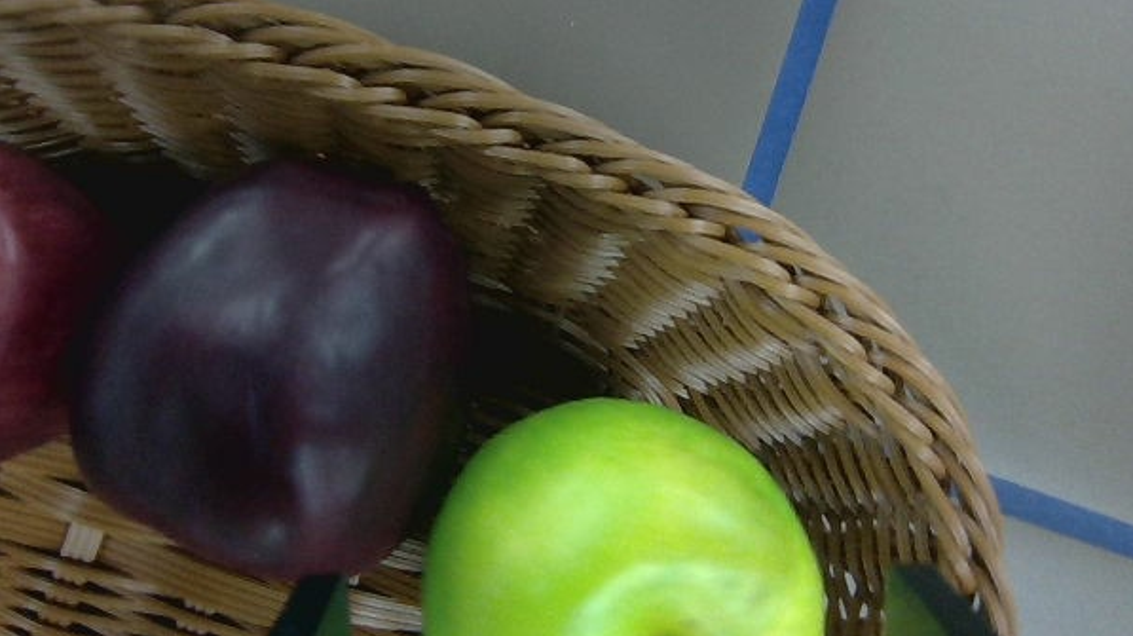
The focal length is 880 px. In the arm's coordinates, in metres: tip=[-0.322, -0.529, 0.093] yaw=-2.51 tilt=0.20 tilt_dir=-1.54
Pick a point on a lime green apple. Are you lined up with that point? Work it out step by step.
Lime green apple: at (625, 574)
Spot straight below the gripper: (608, 585)
Error right in the image ~ 0.003 m
Error up in the image ~ 0.002 m
Image right, in the arm's axes = (cos(yaw), sin(yaw)) = (cos(-2.51), sin(-2.51)) = (-0.807, -0.590)
Image up, in the arm's axes = (-sin(yaw), cos(yaw)) = (0.590, -0.807)
Move = error right * image right + error up * image up = 0.003 * (-0.807, -0.590) + 0.002 * (0.590, -0.807) = (-0.001, -0.003) m
New position = tip + move = (-0.322, -0.529) + (-0.001, -0.003) = (-0.323, -0.532) m
Length of the move = sqrt((-0.001)**2 + (-0.003)**2) = 0.003 m
Lined up (within 0.02 m)? 0.003 < 0.02, so yes
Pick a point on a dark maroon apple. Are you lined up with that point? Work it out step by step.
Dark maroon apple: at (262, 409)
Spot straight below the gripper: (608, 585)
Error right in the image ~ -0.064 m
Error up in the image ~ 0.034 m
Image right, in the arm's axes = (cos(yaw), sin(yaw)) = (cos(-2.51), sin(-2.51)) = (-0.807, -0.590)
Image up, in the arm's axes = (-sin(yaw), cos(yaw)) = (0.590, -0.807)
Move = error right * image right + error up * image up = -0.064 * (-0.807, -0.590) + 0.034 * (0.590, -0.807) = (0.072, 0.010) m
New position = tip + move = (-0.322, -0.529) + (0.072, 0.010) = (-0.250, -0.519) m
Length of the move = sqrt(0.072**2 + 0.010**2) = 0.073 m
Lined up (within 0.02 m)? 0.073 >= 0.02, so no
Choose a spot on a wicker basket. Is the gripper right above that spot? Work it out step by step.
Wicker basket: at (73, 48)
Spot straight below the gripper: (608, 585)
Error right in the image ~ -0.106 m
Error up in the image ~ 0.107 m
Image right, in the arm's axes = (cos(yaw), sin(yaw)) = (cos(-2.51), sin(-2.51)) = (-0.807, -0.590)
Image up, in the arm's axes = (-sin(yaw), cos(yaw)) = (0.590, -0.807)
Move = error right * image right + error up * image up = -0.106 * (-0.807, -0.590) + 0.107 * (0.590, -0.807) = (0.149, -0.024) m
New position = tip + move = (-0.322, -0.529) + (0.149, -0.024) = (-0.173, -0.553) m
Length of the move = sqrt(0.149**2 + (-0.024)**2) = 0.151 m
Lined up (within 0.02 m)? 0.151 >= 0.02, so no
